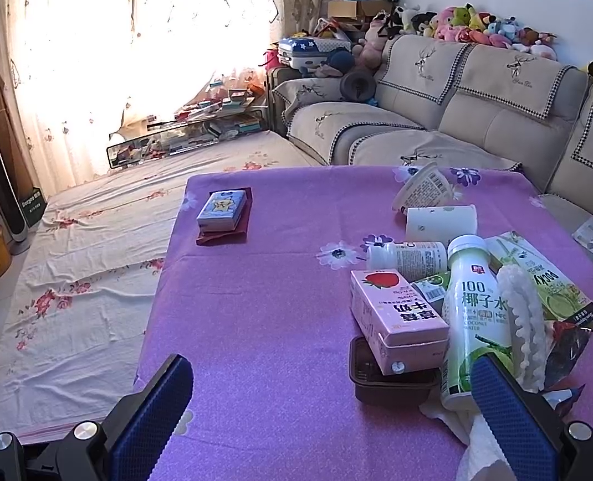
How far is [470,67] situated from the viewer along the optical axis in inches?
57.80

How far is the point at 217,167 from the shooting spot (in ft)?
6.748

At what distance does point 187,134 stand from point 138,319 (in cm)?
177.2

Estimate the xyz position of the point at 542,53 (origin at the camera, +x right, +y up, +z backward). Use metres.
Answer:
(1.173, 0.965, -1.163)

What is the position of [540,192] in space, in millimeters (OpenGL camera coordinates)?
(1039, 230, -1188)

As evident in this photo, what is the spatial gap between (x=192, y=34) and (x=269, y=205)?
2499mm

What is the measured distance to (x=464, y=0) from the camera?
1545 millimetres

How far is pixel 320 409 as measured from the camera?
0.837 feet

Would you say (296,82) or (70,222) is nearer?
(70,222)

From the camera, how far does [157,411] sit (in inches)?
3.20

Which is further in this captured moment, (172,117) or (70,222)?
(172,117)

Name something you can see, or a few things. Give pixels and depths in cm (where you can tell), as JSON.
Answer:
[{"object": "pink milk carton", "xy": [397, 318], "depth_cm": 23.7}, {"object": "coconut water bottle", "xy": [469, 316]}, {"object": "purple tablecloth", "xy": [262, 344], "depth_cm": 31.6}, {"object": "blue card box", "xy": [221, 207], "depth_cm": 47.2}, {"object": "white tissue", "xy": [480, 476]}, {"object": "brown tray", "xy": [388, 386], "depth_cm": 22.1}]

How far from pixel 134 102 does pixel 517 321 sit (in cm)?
289.4

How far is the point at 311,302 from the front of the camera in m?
0.357

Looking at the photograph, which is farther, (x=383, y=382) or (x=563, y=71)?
(x=563, y=71)

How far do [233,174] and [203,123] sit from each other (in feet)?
6.964

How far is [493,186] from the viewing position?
542 millimetres

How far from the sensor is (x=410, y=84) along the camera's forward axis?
184.7cm
